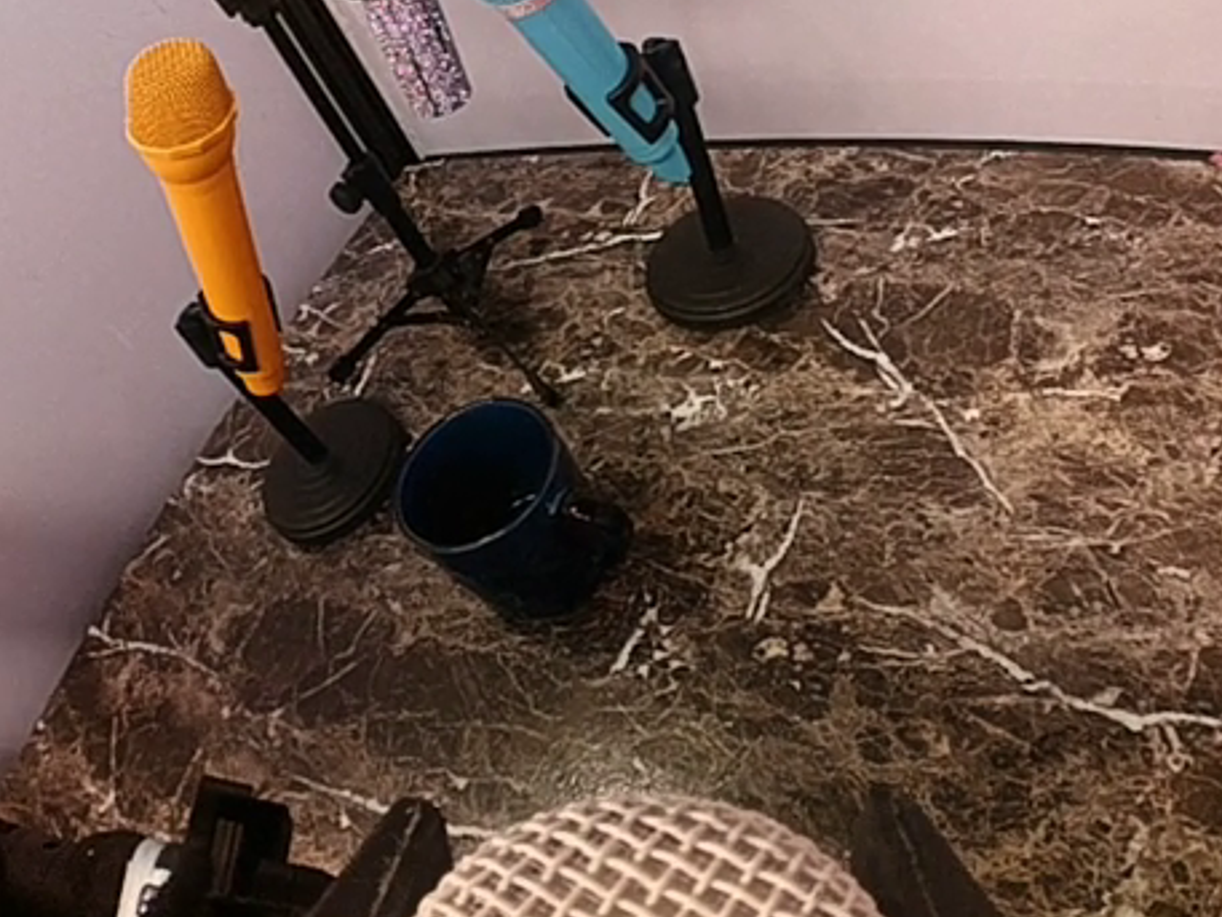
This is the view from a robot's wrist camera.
How far does the dark blue mug lie from the point of view of this shot in metres? A rough figure will do.
Approx. 0.43 m

What width must the gripper clear to close on the dark blue mug in metres? A rough figure will do.
Approx. 0.08 m

How long is the dark blue mug from one end to the other in metres? A rough figure will do.
Approx. 0.12 m

